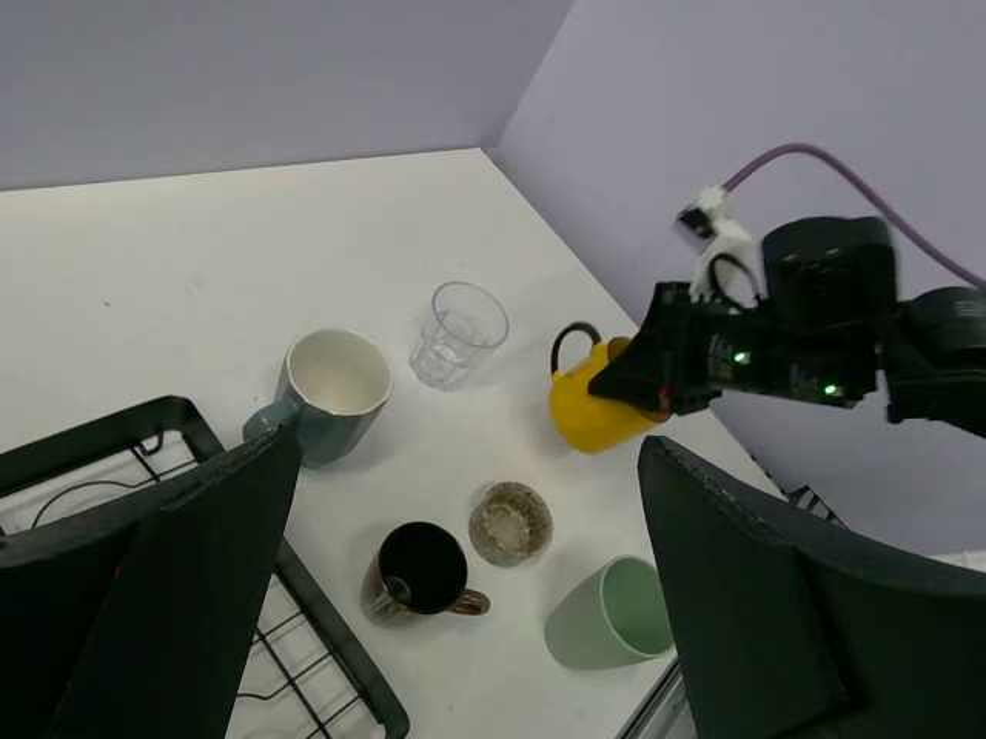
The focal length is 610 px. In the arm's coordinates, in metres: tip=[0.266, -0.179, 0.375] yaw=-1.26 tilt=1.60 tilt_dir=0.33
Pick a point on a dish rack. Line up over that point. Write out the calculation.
Dish rack: pixel (313, 684)
Spot straight below the gripper: (244, 721)
Gap right in the image ≈ 0.040 m
Gap up in the image ≈ 0.025 m
Image right, in the arm's axes = (cos(yaw), sin(yaw)) = (cos(-1.26), sin(-1.26)) = (0.306, -0.952)
Image up, in the arm's axes = (-sin(yaw), cos(yaw)) = (0.952, 0.306)
Move = gap right * image right + gap up * image up = 0.040 * (0.306, -0.952) + 0.025 * (0.952, 0.306) = (0.036, -0.030) m
New position = tip + move = (0.266, -0.179) + (0.036, -0.030) = (0.302, -0.209) m
Length of the move = sqrt(0.036^2 + (-0.030)^2) = 0.047 m
Lined up already (within 0.02 m)? 0.047 >= 0.02, so no
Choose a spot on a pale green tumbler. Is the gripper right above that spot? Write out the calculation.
Pale green tumbler: pixel (587, 631)
Spot straight below the gripper: (244, 721)
Gap right in the image ≈ 0.230 m
Gap up in the image ≈ 0.073 m
Image right, in the arm's axes = (cos(yaw), sin(yaw)) = (cos(-1.26), sin(-1.26)) = (0.306, -0.952)
Image up, in the arm's axes = (-sin(yaw), cos(yaw)) = (0.952, 0.306)
Move = gap right * image right + gap up * image up = 0.230 * (0.306, -0.952) + 0.073 * (0.952, 0.306) = (0.140, -0.197) m
New position = tip + move = (0.266, -0.179) + (0.140, -0.197) = (0.406, -0.376) m
Length of the move = sqrt(0.140^2 + (-0.197)^2) = 0.242 m
Lined up (within 0.02 m)? 0.242 >= 0.02, so no
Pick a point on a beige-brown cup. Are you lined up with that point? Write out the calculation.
Beige-brown cup: pixel (512, 527)
Spot straight below the gripper: (244, 721)
Gap right in the image ≈ 0.196 m
Gap up in the image ≈ 0.183 m
Image right, in the arm's axes = (cos(yaw), sin(yaw)) = (cos(-1.26), sin(-1.26)) = (0.306, -0.952)
Image up, in the arm's axes = (-sin(yaw), cos(yaw)) = (0.952, 0.306)
Move = gap right * image right + gap up * image up = 0.196 * (0.306, -0.952) + 0.183 * (0.952, 0.306) = (0.234, -0.131) m
New position = tip + move = (0.266, -0.179) + (0.234, -0.131) = (0.500, -0.310) m
Length of the move = sqrt(0.234^2 + (-0.131)^2) = 0.268 m
Lined up (within 0.02 m)? 0.268 >= 0.02, so no
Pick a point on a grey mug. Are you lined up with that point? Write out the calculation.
Grey mug: pixel (333, 385)
Spot straight below the gripper: (244, 721)
Gap right in the image ≈ -0.003 m
Gap up in the image ≈ 0.233 m
Image right, in the arm's axes = (cos(yaw), sin(yaw)) = (cos(-1.26), sin(-1.26)) = (0.306, -0.952)
Image up, in the arm's axes = (-sin(yaw), cos(yaw)) = (0.952, 0.306)
Move = gap right * image right + gap up * image up = -0.003 * (0.306, -0.952) + 0.233 * (0.952, 0.306) = (0.221, 0.074) m
New position = tip + move = (0.266, -0.179) + (0.221, 0.074) = (0.487, -0.105) m
Length of the move = sqrt(0.221^2 + 0.074^2) = 0.233 m
Lined up (within 0.02 m)? 0.233 >= 0.02, so no
